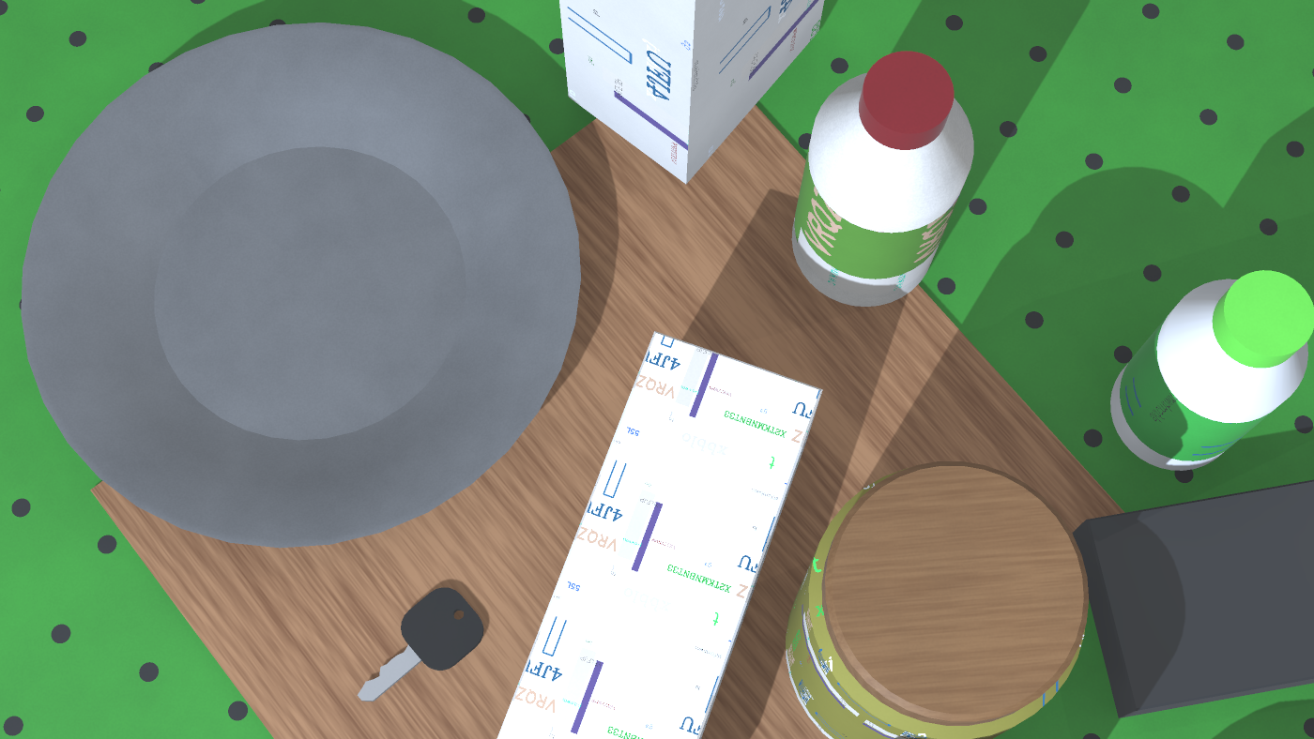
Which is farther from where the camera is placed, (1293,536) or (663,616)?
(1293,536)

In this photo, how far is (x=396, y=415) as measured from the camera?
0.70m

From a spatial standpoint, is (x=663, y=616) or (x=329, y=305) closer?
(x=663, y=616)

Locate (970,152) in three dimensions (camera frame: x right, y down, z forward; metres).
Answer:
(0.109, -0.076, 0.637)

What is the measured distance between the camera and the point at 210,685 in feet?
2.23

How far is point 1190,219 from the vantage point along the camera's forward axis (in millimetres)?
735

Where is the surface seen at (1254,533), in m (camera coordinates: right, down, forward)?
(0.218, 0.060, 0.670)

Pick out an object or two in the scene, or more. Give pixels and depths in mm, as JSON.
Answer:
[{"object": "jar", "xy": [938, 608], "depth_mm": 556}, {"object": "key", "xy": [430, 639], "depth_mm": 678}]

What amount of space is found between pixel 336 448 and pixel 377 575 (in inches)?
2.00

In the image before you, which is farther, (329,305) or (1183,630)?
(329,305)

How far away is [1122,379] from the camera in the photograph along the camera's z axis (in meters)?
0.70

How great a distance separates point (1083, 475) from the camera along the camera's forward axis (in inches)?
27.60

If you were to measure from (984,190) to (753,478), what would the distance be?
0.605 feet

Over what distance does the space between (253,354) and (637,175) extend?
167mm

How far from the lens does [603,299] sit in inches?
28.40

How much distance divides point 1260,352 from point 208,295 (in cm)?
39.2

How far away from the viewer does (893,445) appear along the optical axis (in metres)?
0.70

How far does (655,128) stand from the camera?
0.71 meters
